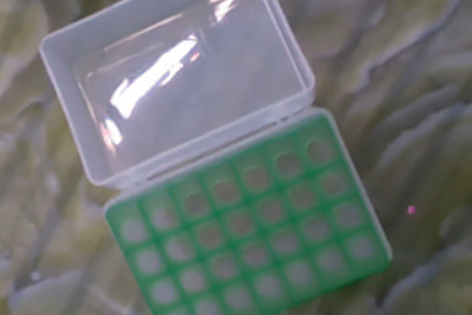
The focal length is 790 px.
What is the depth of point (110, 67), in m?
0.514
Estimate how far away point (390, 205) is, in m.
0.525
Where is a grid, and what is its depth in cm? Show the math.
Position in the image: (250, 236)
Edges: (138, 282), (359, 186)
Size in pixels = sqrt((359 - 138)^2 + (282 - 186)^2) = 241 px
Real size ≈ 12.1 cm
Distance from the camera = focal length * real size / size in pixels = 790 * 12.1 / 241 = 39.7 cm
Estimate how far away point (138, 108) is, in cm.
52.1
